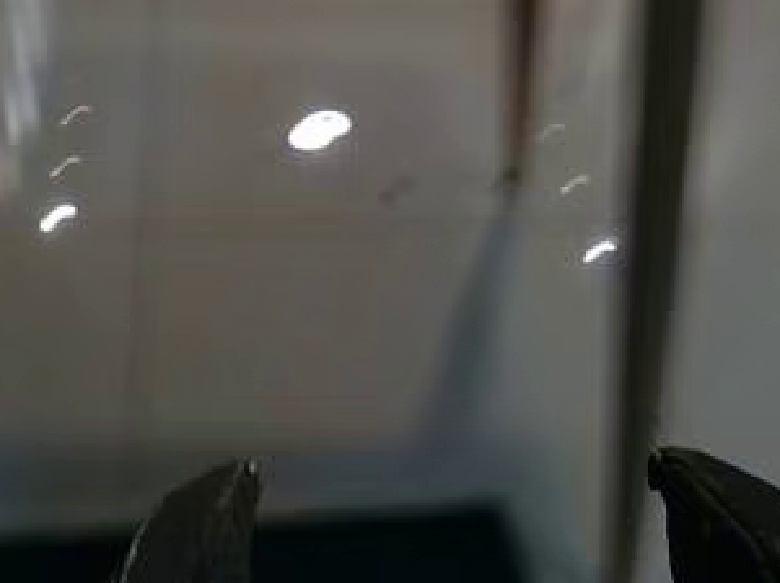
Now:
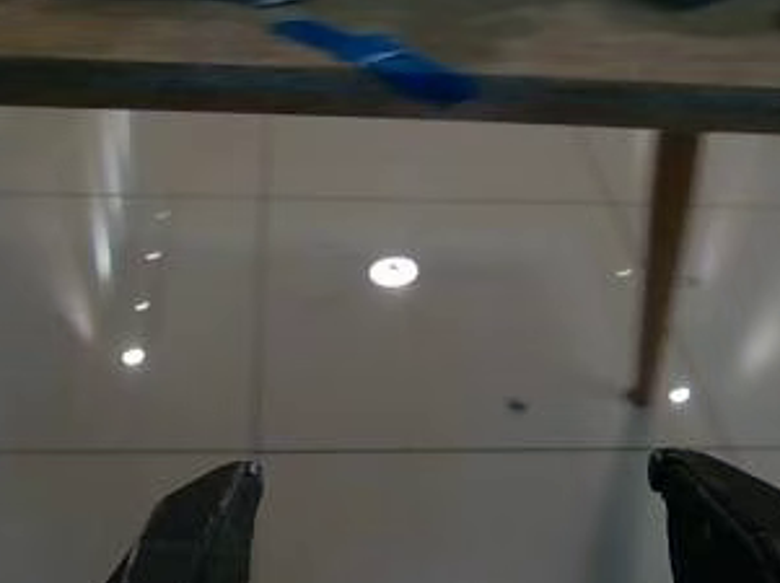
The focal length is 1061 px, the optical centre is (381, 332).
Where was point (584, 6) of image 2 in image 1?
out of view
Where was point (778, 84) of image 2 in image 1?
out of view
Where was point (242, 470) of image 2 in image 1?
on the gripper
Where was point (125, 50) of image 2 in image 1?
out of view
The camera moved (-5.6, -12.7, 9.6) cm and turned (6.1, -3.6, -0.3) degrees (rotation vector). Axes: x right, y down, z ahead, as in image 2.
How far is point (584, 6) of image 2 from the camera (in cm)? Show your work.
Same point in image 1: out of view, so can't triangulate
Depth: about 39.6 cm
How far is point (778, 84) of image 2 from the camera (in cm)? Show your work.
Same point in image 1: out of view, so can't triangulate
Depth: about 35.9 cm
